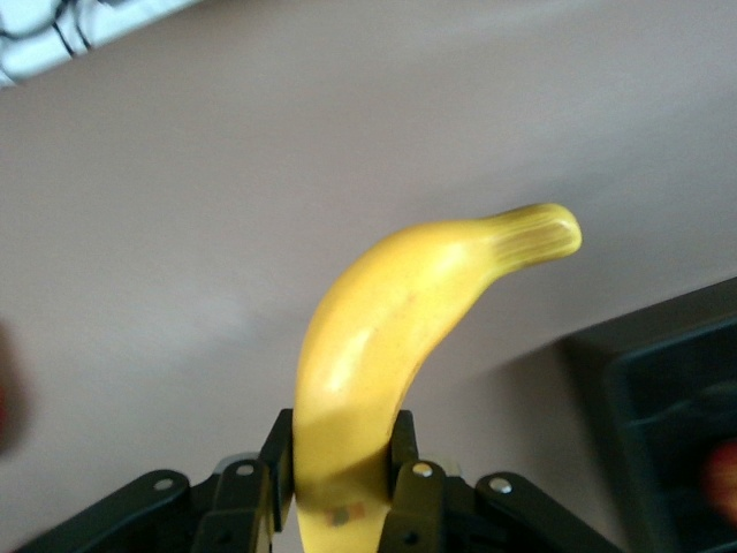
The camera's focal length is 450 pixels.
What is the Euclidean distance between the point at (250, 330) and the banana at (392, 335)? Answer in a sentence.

The point at (250, 330) and the banana at (392, 335) are 265 mm apart.

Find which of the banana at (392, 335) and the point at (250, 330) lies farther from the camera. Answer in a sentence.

Seen from the camera, of the banana at (392, 335) and the point at (250, 330) the further one is the point at (250, 330).

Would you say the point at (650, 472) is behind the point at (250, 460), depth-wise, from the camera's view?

yes

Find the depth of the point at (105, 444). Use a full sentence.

The distance from the camera to the point at (105, 444) comes out to 380 mm.

